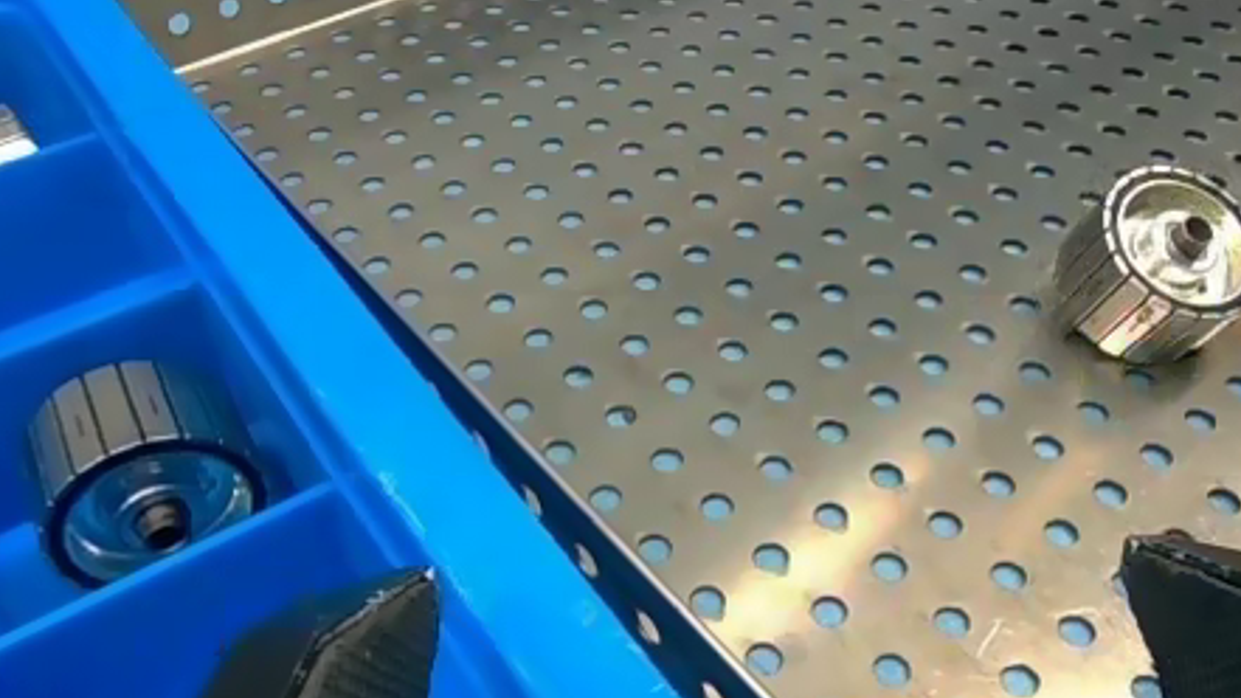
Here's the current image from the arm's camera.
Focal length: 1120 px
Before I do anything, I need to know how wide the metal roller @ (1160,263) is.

about 4.5 cm

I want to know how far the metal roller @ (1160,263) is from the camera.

about 24.2 cm

